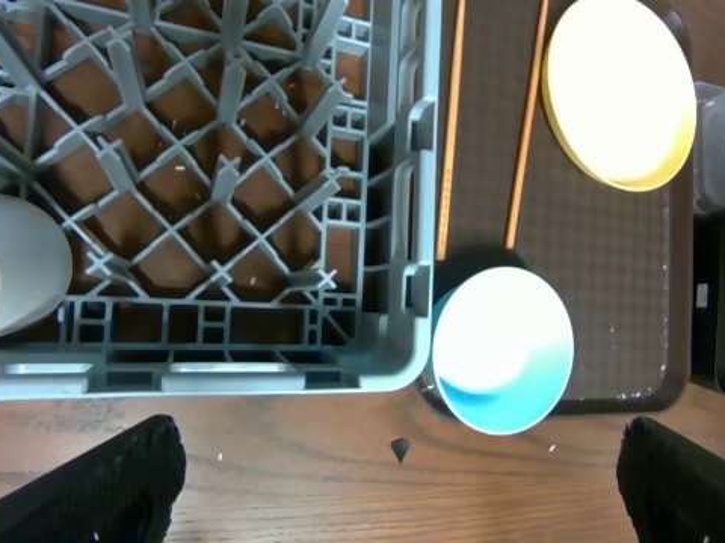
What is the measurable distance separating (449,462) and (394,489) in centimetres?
4.9

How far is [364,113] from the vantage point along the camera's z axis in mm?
351

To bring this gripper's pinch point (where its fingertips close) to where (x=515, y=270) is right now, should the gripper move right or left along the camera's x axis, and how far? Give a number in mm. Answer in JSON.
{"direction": "right", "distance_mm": 106}

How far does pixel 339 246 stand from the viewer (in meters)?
0.35

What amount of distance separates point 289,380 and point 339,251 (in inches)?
5.01

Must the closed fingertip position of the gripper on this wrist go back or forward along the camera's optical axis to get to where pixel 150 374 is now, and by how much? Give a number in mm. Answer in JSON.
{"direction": "forward", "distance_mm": 146}

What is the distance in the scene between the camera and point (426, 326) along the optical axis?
0.886 ft

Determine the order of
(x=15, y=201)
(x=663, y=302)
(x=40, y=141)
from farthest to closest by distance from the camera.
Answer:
1. (x=663, y=302)
2. (x=40, y=141)
3. (x=15, y=201)

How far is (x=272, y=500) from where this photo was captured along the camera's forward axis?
337 mm

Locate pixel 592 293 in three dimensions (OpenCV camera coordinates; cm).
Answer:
(20.9, 2.0, 43.2)

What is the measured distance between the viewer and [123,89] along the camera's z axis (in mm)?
280

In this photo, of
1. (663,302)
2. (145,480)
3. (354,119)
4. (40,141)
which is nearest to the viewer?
(145,480)

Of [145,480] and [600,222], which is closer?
[145,480]

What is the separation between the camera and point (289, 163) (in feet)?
1.12

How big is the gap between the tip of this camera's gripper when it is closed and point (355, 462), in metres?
0.28

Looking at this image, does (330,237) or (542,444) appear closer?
(330,237)

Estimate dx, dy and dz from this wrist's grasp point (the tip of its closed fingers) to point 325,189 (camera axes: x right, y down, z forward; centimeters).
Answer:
(-2.5, -7.8, 17.4)

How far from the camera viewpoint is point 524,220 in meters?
0.41

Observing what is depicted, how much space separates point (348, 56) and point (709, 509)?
14.00 inches

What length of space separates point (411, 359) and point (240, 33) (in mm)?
235

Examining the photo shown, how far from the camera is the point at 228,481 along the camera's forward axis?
328mm

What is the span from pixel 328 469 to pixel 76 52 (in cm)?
31.0

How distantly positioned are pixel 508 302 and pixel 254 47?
257mm

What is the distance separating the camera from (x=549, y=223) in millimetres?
419

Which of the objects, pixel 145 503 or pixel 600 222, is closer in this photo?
pixel 145 503

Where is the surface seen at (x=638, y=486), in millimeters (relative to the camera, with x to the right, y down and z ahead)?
(50, 39, 85)

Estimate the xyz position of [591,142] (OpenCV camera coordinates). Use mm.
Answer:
(210, -119, 437)
